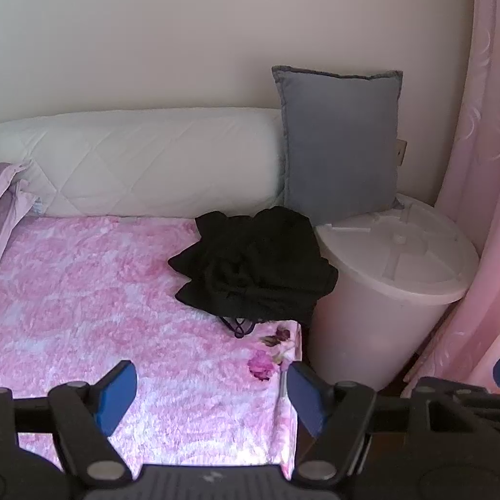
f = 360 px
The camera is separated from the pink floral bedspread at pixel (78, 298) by 31 in.
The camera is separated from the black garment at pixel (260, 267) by 28 in.
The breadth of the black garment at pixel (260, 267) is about 15 in.
